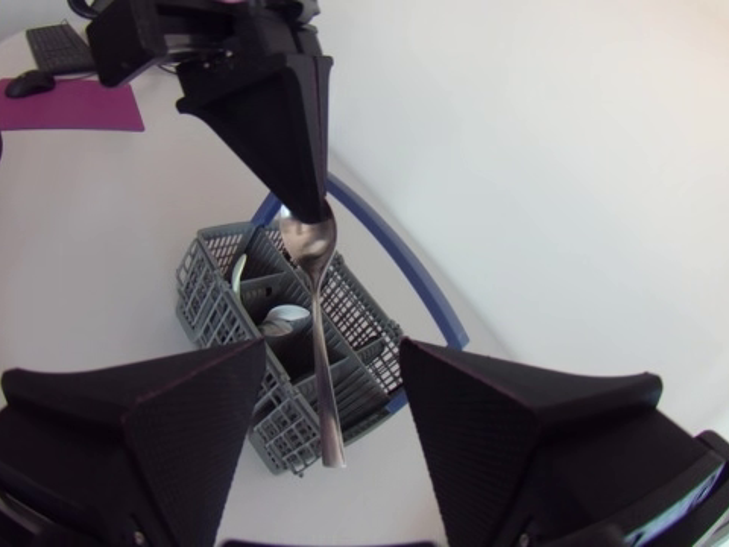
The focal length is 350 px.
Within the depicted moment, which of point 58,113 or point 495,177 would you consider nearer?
point 58,113

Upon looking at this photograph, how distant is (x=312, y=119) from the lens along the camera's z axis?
0.406 feet

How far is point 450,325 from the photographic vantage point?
232 mm

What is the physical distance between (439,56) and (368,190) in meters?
0.41

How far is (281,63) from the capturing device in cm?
9.7

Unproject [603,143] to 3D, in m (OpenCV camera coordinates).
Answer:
(0.511, -0.261, 0.562)

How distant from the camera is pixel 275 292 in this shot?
0.33 m

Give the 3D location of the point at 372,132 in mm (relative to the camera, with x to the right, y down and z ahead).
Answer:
(27, -383, 891)

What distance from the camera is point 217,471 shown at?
2.96 inches

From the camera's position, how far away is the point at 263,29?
0.10 metres

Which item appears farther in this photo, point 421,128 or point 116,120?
point 421,128

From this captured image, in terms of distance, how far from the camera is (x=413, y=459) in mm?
391

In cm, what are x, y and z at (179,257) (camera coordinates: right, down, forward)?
(-23.3, -1.8, 39.3)

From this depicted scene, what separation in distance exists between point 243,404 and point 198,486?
0.112 ft

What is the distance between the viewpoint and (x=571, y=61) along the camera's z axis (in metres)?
0.56

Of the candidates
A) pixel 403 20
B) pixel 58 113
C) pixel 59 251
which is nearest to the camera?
pixel 59 251

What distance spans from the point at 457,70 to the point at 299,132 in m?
0.79

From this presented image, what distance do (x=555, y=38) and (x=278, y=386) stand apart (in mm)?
855

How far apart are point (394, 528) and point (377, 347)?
0.696ft

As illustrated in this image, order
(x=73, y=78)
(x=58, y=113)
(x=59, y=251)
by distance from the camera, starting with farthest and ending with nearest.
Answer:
(x=73, y=78)
(x=58, y=113)
(x=59, y=251)

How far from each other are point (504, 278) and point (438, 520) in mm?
543

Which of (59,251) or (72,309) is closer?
(72,309)

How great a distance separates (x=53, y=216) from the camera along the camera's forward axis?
29.4 centimetres
